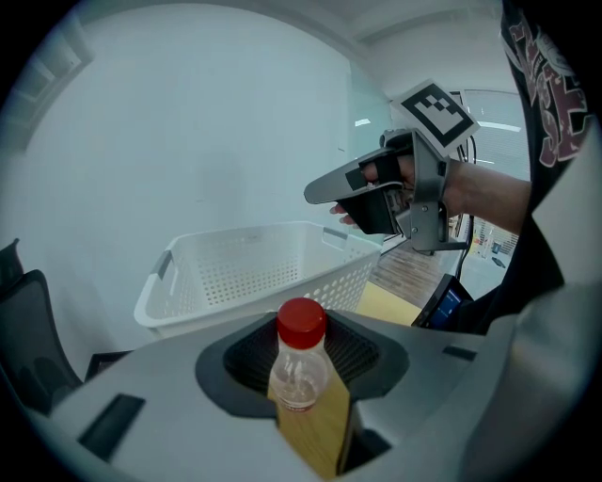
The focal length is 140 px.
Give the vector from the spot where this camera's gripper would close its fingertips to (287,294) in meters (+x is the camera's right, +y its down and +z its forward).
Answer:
(-0.022, 0.000, 0.028)

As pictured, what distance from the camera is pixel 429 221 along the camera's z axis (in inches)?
4.33

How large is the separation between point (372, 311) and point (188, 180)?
3.075ft

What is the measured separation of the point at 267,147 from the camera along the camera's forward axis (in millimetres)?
730

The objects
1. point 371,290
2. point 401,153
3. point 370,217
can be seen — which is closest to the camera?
point 401,153

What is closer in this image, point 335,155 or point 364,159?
point 364,159

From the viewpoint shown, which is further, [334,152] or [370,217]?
[334,152]

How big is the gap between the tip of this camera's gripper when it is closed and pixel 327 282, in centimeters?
6.8

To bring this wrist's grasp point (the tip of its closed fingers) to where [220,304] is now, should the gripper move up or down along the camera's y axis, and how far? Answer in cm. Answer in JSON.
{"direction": "down", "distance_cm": 11.7}

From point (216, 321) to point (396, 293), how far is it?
1957mm

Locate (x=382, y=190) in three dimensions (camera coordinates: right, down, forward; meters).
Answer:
(0.091, -0.057, 0.142)

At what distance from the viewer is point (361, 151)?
1.151 meters

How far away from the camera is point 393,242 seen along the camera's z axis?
300.1 centimetres

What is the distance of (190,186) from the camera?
0.570m

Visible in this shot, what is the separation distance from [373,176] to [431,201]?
2.40 inches

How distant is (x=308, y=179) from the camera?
0.954 metres

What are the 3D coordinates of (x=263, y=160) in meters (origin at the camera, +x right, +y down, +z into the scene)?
(-0.214, -0.469, 0.744)

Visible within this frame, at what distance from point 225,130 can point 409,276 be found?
103.17 inches

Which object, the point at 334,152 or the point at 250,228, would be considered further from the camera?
the point at 334,152

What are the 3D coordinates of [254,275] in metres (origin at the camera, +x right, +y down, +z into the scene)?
(-0.129, 0.094, 0.378)

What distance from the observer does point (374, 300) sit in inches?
16.72

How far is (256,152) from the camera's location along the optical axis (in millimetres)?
704

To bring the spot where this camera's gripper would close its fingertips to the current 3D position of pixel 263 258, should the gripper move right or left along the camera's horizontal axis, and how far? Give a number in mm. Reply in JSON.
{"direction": "left", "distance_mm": 110}

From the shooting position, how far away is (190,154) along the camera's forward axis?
52.1 centimetres

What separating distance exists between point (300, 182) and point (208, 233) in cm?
77.6

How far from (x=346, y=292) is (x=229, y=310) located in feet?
0.578

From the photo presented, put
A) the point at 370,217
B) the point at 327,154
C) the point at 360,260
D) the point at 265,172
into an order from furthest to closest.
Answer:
the point at 327,154, the point at 265,172, the point at 360,260, the point at 370,217
